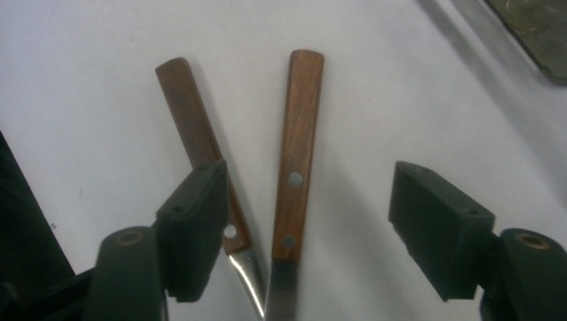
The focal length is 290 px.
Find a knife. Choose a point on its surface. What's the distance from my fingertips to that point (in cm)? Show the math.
Where the fingertips would meet: at (306, 177), depth ≈ 11.2 cm
Knife: at (305, 60), depth ≈ 13.5 cm
Ahead = object depth − fingertip depth = 13.5 − 11.2 = 2.3 cm
Right of the fingertips ≈ 0.2 cm
Down from the fingertips ≈ -5.3 cm
Total distance = √(ahead² + right² + down²) = √(2.3² + 0.2² + (-5.3)²) = 5.8 cm
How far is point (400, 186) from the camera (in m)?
0.092
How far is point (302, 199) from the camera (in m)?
0.132
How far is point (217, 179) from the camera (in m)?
0.088
